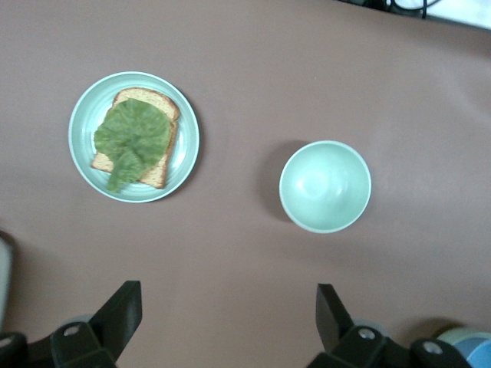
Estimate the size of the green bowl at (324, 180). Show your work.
Physical span ≈ 13.6 cm
Opposite edges: (325, 141), (325, 232)
Span in pixels = 232 − 141 = 91 px
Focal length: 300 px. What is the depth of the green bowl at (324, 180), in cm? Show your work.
Depth = focal length × physical span / span in pixels = 300 × 13.6 / 91 = 44.8 cm
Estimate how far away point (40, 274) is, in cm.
49.5
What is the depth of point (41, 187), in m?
0.482
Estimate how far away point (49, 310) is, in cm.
50.1
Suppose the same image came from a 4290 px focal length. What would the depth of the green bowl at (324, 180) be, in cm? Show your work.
Depth = focal length × physical span / span in pixels = 4290 × 13.6 / 91 = 641.1 cm
